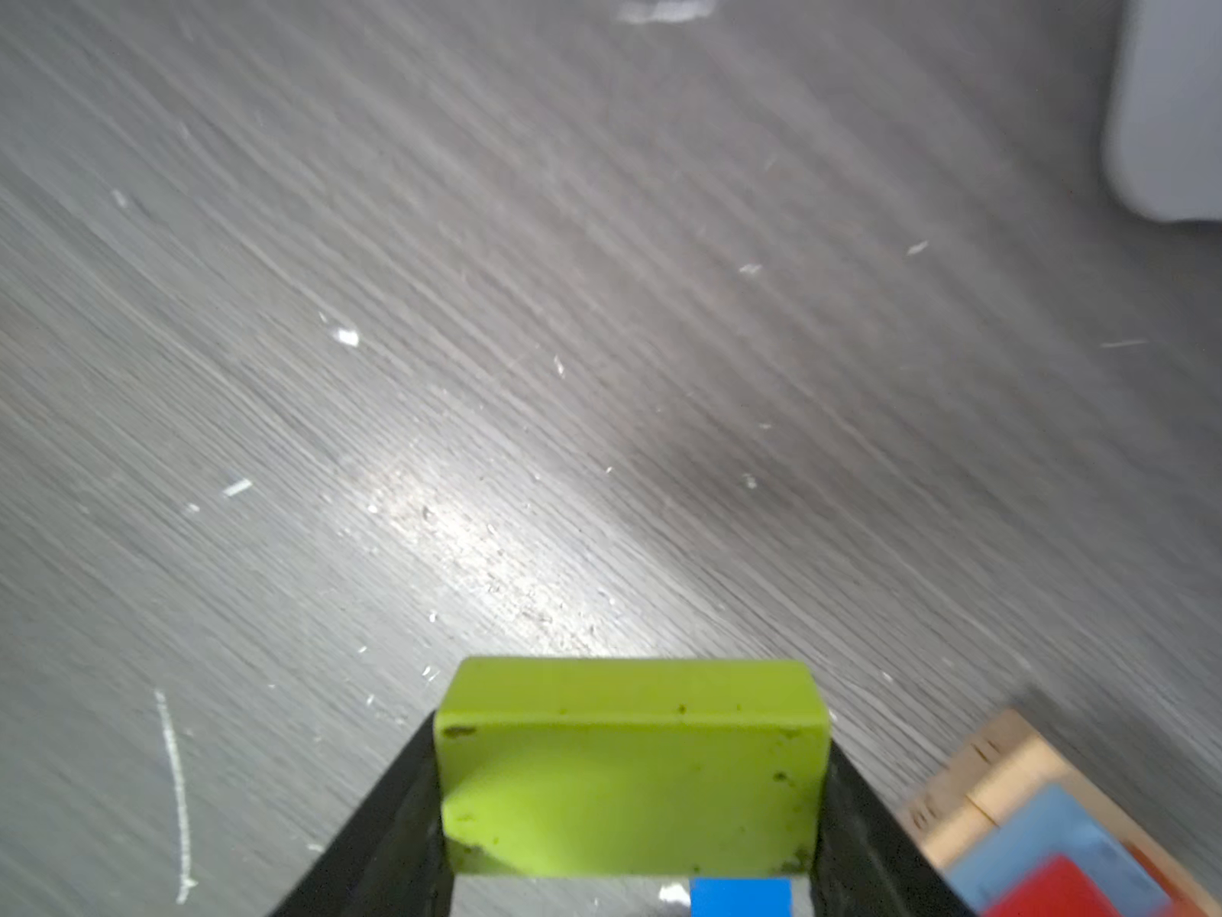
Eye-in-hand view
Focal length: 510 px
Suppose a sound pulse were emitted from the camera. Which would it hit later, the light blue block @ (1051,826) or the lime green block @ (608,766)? The light blue block.
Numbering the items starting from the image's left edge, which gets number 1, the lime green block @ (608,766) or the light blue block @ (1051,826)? The lime green block.
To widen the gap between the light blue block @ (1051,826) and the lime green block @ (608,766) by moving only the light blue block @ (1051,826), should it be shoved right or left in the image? Right.
